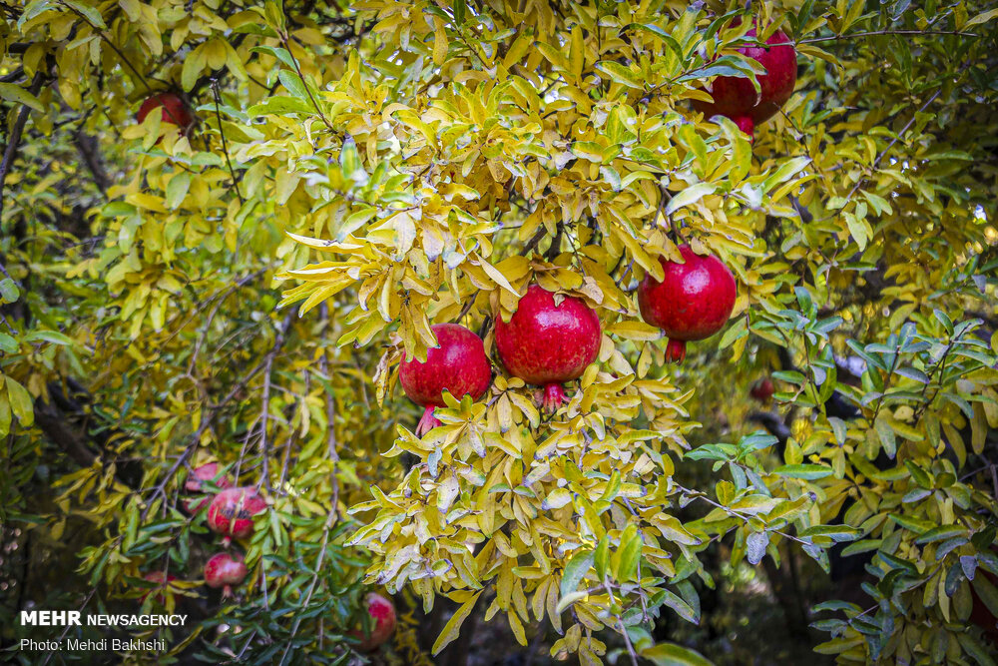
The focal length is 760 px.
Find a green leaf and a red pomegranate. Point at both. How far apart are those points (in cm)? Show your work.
Green leaf: at (804, 471), depth ≈ 68.2 cm
Red pomegranate: at (549, 341), depth ≈ 60.1 cm
Difference across the image ≈ 26.2 cm
Depth difference = 68.2 - 60.1 = 8.1 cm
Distance = sqrt(difference across the image^2 + depth difference^2) = sqrt(26.2^2 + 8.1^2) = 27.4 cm
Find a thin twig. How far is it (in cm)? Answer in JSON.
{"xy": [226, 142], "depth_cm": 81.1}
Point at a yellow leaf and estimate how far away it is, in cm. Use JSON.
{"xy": [454, 624], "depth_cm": 64.2}
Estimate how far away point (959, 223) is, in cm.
87.0
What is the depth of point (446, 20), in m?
0.647
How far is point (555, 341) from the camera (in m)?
0.602
